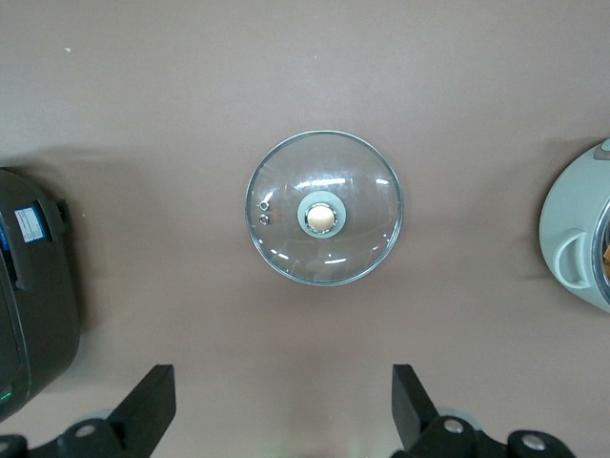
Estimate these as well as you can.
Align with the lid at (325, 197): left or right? right
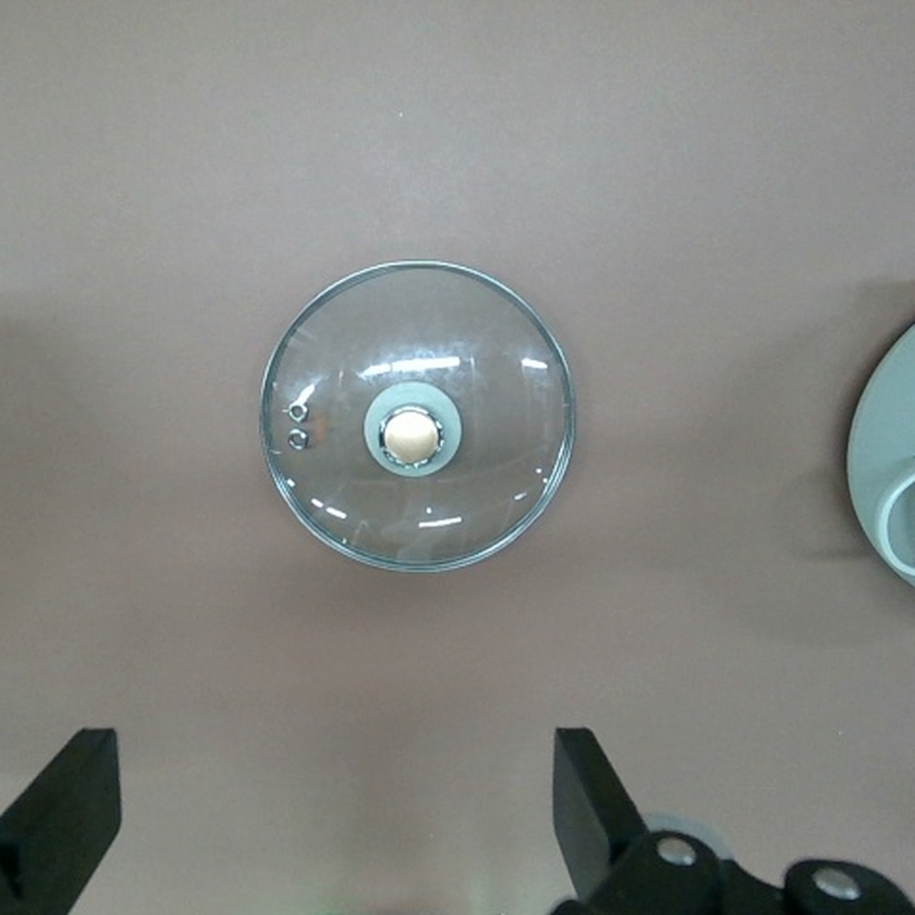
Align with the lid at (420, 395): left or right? right
